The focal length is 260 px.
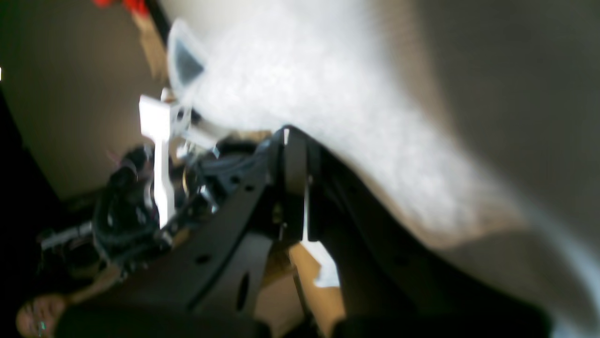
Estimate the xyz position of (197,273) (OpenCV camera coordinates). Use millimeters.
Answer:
(-22, 22, 55)

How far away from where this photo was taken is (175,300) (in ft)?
0.161

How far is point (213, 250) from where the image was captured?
0.062 m

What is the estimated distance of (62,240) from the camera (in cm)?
80.8

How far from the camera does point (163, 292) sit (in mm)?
51

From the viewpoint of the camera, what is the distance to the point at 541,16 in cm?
6.3

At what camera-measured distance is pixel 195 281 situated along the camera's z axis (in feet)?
0.175

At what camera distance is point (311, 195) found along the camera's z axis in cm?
9.1

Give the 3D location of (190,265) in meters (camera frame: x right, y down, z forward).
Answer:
(-0.025, 0.022, 0.058)

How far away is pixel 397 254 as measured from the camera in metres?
0.061

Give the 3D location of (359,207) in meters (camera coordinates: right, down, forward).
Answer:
(0.017, 0.011, 0.076)

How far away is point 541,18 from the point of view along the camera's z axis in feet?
0.208
